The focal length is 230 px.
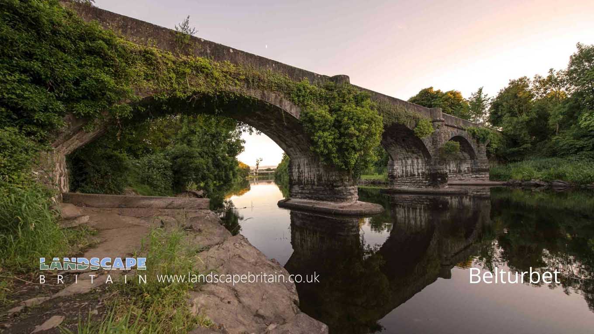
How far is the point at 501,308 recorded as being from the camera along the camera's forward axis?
9.86 ft

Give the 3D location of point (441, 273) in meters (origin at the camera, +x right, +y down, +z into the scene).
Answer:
(2.61, 1.92, 4.15)

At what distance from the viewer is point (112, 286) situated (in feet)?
6.24

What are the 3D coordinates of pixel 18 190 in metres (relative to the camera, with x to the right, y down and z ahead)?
(-3.52, 0.29, 2.91)

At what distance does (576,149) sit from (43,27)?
31576 millimetres

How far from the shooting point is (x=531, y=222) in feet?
22.9

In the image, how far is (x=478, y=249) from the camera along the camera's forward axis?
5.10 meters

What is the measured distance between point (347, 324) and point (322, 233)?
13.2 ft

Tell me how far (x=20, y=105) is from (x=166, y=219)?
2693 millimetres

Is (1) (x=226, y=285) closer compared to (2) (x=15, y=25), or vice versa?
(1) (x=226, y=285)

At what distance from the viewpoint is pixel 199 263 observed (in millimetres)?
2631

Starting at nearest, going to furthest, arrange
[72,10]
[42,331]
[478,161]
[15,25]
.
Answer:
[42,331] → [15,25] → [72,10] → [478,161]

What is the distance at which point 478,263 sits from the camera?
4395 mm

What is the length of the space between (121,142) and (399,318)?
8.67m

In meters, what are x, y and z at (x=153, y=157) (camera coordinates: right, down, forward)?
(-7.40, -0.47, 11.82)

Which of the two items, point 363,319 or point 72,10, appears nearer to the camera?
point 363,319

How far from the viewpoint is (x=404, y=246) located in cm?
545

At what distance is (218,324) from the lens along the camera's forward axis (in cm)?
188

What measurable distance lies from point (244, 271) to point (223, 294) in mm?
711

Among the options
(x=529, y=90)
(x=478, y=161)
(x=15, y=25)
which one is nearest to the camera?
(x=15, y=25)

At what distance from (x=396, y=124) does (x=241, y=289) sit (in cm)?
1245

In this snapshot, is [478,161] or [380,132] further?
[478,161]

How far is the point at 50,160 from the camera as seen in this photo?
402 cm
